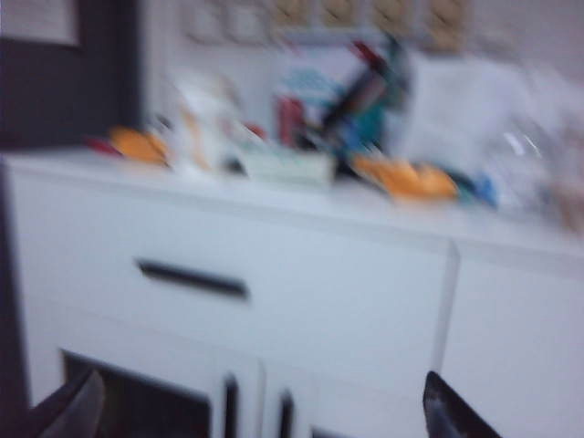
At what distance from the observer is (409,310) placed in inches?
17.65

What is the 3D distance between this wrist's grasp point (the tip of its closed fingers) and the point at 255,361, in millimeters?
455

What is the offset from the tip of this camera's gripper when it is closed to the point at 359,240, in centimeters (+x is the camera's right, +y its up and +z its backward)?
(7.7, 1.2, -35.5)

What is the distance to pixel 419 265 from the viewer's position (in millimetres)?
435

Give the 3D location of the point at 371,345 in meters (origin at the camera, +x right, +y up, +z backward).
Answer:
(0.084, -0.145, -0.471)

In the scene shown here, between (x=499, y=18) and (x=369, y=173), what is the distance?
0.584m

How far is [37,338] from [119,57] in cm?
88.6

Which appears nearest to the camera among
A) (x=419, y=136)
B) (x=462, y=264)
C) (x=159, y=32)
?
(x=462, y=264)

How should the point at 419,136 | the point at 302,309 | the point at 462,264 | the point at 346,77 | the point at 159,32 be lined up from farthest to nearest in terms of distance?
the point at 159,32
the point at 346,77
the point at 419,136
the point at 302,309
the point at 462,264

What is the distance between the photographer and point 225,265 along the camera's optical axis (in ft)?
1.676

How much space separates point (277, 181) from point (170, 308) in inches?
8.73

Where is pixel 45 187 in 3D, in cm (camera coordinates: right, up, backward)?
(-34.6, 4.1, -57.3)

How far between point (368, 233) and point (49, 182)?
0.436 metres

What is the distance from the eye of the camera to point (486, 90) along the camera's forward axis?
55.8 centimetres

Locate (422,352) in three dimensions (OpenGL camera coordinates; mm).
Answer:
(137, -147, -453)

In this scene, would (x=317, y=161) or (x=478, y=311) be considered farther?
(x=317, y=161)

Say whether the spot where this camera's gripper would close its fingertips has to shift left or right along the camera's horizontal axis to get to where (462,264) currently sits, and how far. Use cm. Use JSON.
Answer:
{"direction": "right", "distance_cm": 17.6}

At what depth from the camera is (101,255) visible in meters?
0.569

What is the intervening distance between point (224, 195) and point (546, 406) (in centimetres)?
40.9

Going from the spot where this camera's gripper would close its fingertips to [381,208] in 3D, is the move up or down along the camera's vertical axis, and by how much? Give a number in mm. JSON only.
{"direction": "up", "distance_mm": 48}

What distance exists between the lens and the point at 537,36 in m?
0.864

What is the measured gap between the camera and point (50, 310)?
62.3cm

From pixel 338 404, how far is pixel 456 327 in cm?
17.3

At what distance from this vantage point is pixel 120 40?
1210 mm

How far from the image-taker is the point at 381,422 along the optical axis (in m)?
0.486

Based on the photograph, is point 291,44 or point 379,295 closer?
point 379,295

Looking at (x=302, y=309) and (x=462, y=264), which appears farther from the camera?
(x=302, y=309)
